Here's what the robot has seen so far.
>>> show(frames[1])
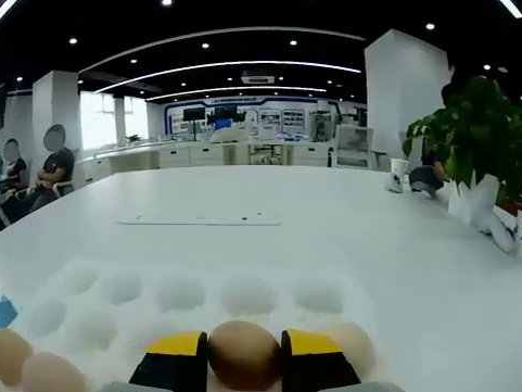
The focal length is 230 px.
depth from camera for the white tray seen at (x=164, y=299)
14.8 cm
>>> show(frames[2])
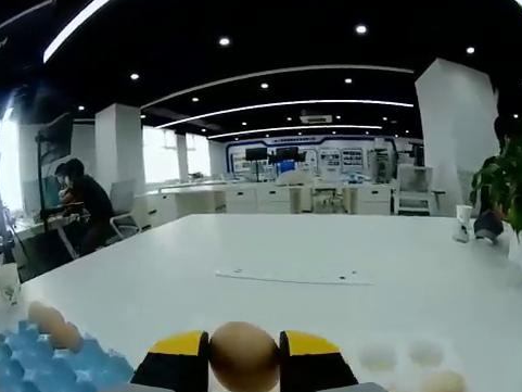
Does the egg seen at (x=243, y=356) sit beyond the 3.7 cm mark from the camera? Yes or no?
yes
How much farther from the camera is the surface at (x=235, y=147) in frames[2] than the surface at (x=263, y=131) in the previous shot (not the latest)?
289.8 cm
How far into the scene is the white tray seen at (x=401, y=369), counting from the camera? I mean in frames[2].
13.4 cm
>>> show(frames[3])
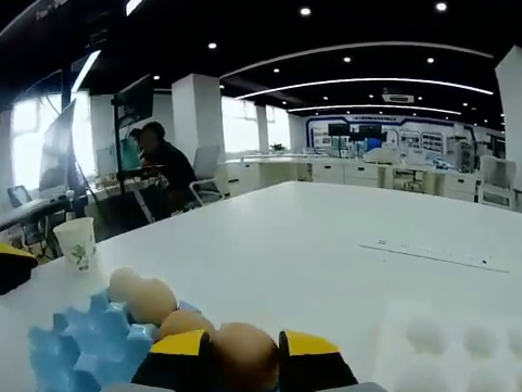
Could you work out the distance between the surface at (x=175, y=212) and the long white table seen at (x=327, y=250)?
183.3 cm
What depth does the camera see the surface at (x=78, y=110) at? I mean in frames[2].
344.7 cm
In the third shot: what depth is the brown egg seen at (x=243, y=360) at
8.2 cm
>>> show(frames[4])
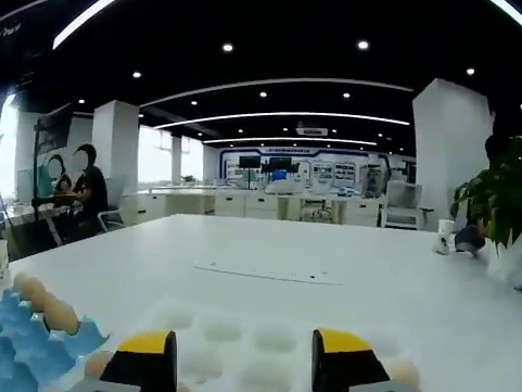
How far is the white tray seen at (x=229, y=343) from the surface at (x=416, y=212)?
297.3 cm
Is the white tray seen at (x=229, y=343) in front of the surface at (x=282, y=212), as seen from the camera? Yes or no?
yes
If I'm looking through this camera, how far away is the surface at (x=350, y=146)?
624.6 cm
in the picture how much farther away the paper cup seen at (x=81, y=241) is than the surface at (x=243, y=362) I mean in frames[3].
17.0 cm
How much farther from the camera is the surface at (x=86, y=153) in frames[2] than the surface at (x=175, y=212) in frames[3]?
212.1 cm
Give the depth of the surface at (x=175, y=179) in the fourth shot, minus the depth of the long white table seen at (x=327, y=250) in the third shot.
561.6 cm
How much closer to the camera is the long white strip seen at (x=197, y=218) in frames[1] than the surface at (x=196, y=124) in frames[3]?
371.9 cm
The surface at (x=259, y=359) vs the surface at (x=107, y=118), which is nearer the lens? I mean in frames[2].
the surface at (x=259, y=359)
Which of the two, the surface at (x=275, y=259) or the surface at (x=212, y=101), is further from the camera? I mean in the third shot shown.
the surface at (x=212, y=101)
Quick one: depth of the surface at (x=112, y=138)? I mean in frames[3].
389.4 cm
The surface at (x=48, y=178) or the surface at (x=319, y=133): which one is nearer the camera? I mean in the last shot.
the surface at (x=48, y=178)
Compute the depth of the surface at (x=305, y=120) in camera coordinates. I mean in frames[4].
571.8 cm
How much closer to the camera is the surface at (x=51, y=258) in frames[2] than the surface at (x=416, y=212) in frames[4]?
100.4 cm
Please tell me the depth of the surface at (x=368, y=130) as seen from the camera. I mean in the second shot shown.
581.0 cm
